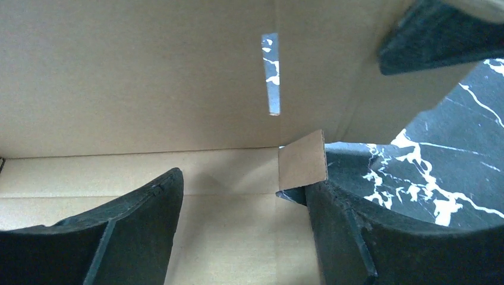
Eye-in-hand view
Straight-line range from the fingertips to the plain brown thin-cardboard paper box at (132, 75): 0.08 m.
